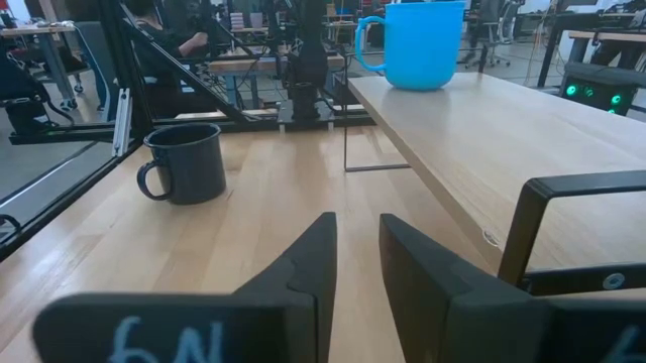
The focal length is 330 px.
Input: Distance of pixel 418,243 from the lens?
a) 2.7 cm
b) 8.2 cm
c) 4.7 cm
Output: b
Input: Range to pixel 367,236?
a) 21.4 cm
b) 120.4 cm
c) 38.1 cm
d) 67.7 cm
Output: c
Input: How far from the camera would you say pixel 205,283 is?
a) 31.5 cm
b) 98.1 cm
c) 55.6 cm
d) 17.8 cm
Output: a
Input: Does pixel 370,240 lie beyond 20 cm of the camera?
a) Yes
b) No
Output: a
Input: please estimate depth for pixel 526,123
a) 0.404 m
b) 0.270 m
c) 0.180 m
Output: b
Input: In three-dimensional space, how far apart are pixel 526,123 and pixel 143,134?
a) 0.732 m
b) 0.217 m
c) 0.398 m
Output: a
